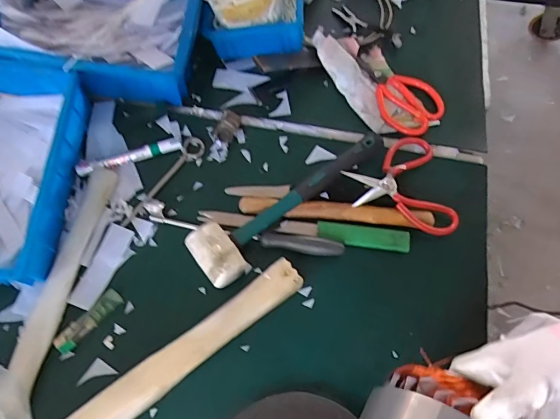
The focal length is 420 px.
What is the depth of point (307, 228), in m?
0.544
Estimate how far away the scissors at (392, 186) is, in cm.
55.1
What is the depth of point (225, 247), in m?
0.518
